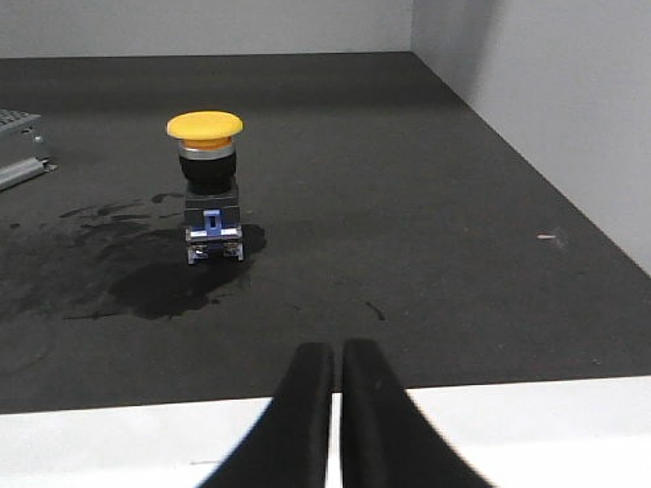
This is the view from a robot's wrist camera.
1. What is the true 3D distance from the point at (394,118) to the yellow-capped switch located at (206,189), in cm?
30.7
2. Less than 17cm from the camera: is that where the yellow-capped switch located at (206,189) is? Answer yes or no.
No
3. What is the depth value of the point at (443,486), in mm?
73
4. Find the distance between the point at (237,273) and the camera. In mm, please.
346
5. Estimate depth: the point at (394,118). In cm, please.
60.5
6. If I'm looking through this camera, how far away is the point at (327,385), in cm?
9.9
